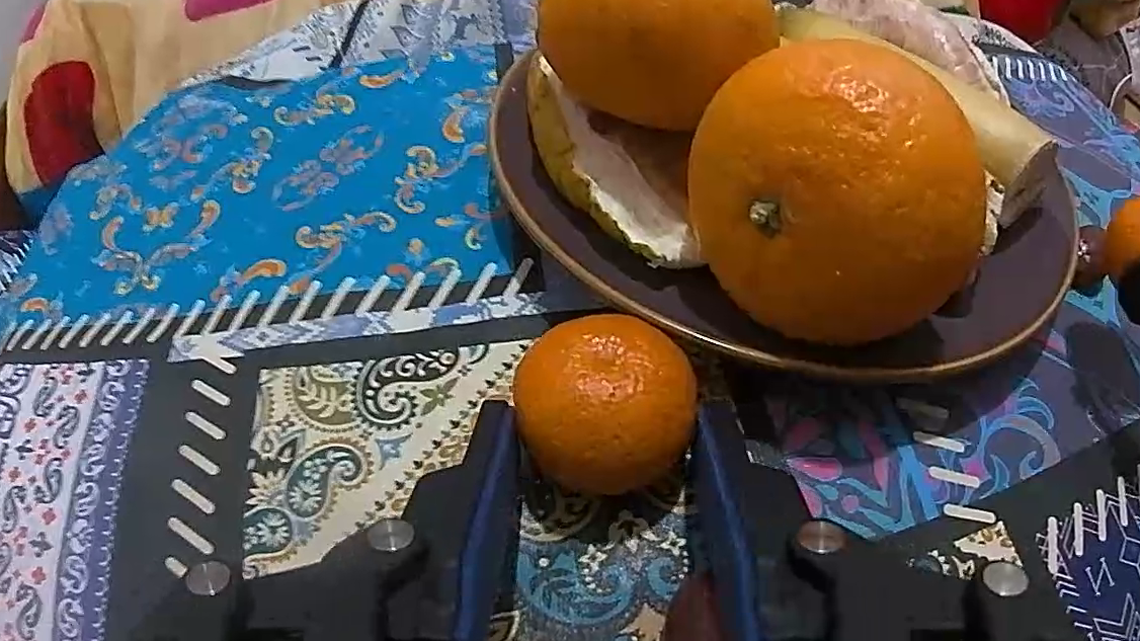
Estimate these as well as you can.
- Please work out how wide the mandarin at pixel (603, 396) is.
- ~3.5 centimeters.
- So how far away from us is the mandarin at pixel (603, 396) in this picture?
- ~11.1 centimeters.
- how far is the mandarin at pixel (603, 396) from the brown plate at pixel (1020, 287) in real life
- ~12.4 centimeters.
